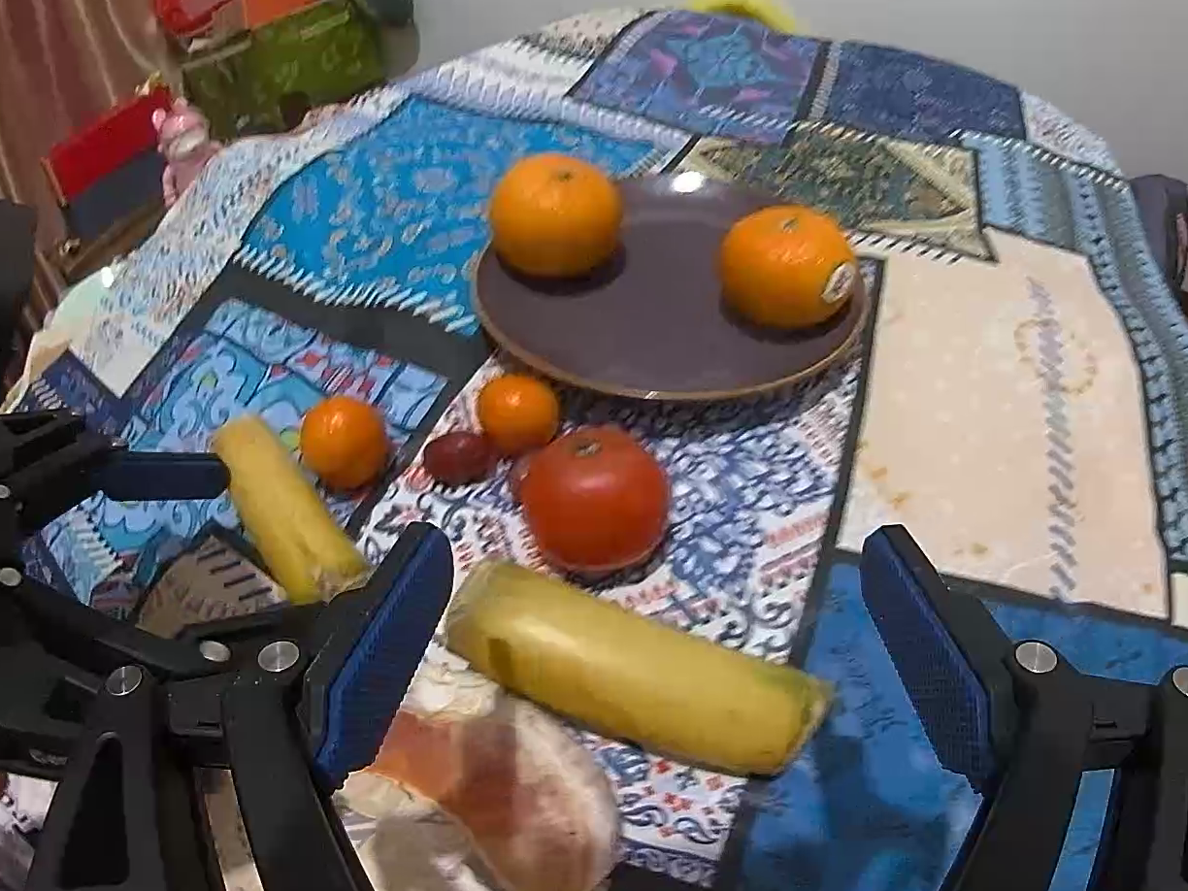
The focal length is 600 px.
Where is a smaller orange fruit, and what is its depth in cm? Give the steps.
Pixel: (786, 261)
Endpoints: (719, 267), (857, 267)
Size in the image = 857 - 719 = 138 px
Actual size ≈ 6.2 cm
Distance = focal length × actual size / size in the image = 600 × 6.2 / 138 = 27.0 cm
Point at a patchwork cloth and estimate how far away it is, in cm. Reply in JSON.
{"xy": [1023, 406], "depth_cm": 25.2}
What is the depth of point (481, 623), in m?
0.15
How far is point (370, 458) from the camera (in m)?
0.21
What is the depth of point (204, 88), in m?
1.12
